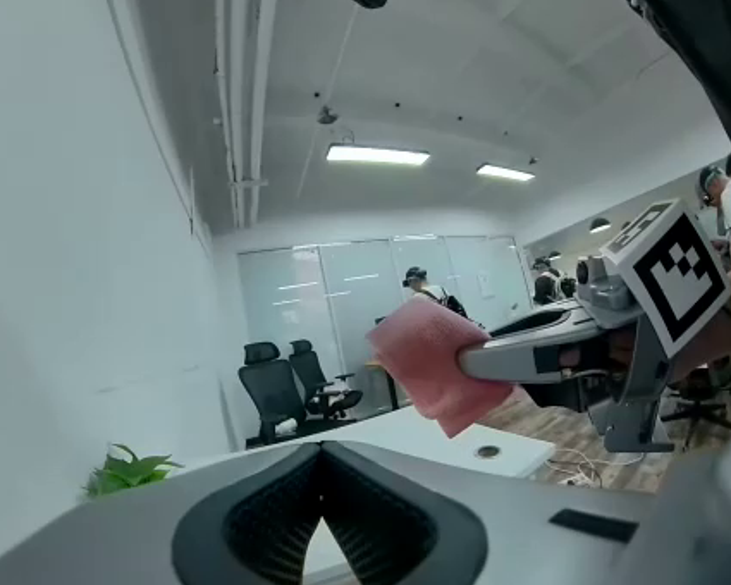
point (310, 114) depth = 266 cm.
camera-to-cloth distance = 21 cm.
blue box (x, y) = Blue box not visible.
